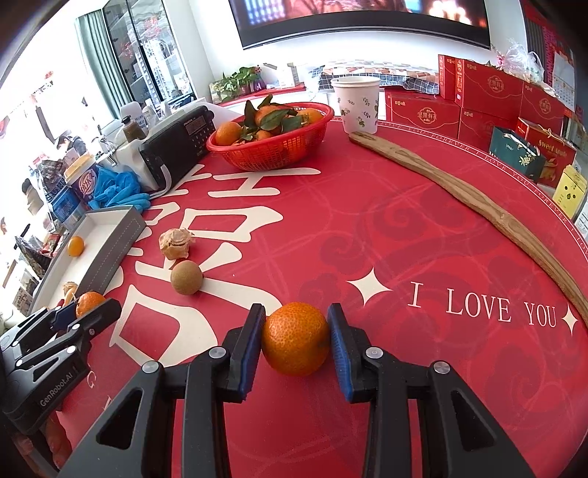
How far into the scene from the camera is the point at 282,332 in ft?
0.308

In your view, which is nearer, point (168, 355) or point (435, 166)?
point (168, 355)

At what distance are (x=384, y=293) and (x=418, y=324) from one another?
31 millimetres

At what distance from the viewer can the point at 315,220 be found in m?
0.190

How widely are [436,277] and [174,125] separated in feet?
1.258

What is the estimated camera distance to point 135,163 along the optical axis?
10.57 inches

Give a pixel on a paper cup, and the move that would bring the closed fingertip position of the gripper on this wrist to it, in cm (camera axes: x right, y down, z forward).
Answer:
(356,104), offset (8.0, -23.3, 12.1)

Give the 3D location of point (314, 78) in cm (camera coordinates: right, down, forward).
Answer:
(11.8, -110.3, 113.1)

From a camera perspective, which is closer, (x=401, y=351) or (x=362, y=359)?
(x=362, y=359)

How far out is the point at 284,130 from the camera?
222 millimetres

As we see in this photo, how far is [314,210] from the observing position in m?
0.200

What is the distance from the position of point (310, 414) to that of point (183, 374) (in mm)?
71

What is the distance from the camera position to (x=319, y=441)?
8.7 cm

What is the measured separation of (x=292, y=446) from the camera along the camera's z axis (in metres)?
0.087

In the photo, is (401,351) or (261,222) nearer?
(401,351)

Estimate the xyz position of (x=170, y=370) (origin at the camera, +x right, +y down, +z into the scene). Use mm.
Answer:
(-47, 45, 68)

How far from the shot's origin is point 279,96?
1333 millimetres

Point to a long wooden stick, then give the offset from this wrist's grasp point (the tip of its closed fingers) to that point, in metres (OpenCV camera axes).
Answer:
(477, 205), offset (0.163, -0.078, 0.025)

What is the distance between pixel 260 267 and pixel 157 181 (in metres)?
0.253
